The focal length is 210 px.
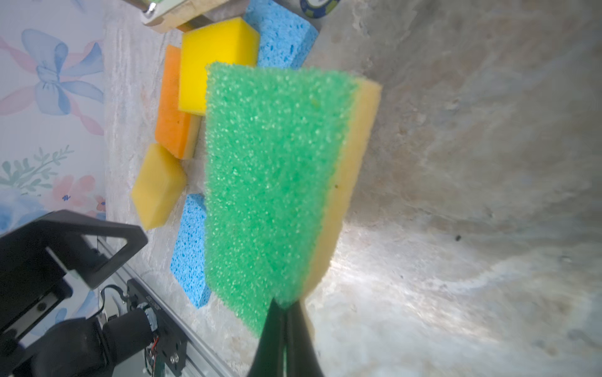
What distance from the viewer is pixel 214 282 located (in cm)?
12.4

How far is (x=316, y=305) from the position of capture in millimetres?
190

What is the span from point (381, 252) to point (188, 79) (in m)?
0.229

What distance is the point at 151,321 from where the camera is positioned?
0.363 meters

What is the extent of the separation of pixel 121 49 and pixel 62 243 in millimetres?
381

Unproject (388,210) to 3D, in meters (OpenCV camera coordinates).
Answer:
(0.074, 0.015, 0.151)

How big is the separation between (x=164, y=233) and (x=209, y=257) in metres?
0.266

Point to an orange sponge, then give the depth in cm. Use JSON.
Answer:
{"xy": [168, 107], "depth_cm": 26.9}

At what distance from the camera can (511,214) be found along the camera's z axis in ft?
0.381

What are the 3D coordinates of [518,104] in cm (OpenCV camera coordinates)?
(12.4, -4.2, 11.2)

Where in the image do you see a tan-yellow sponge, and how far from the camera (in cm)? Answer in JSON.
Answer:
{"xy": [158, 185], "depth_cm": 28.7}

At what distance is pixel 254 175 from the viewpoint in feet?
0.301

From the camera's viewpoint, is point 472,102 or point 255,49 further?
point 255,49

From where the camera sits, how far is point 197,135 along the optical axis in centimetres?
27.2

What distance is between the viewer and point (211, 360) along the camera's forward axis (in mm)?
290

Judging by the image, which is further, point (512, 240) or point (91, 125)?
point (91, 125)

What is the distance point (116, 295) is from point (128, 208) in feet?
0.669

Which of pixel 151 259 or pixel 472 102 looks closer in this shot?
pixel 472 102

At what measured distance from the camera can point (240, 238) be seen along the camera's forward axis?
0.342 ft
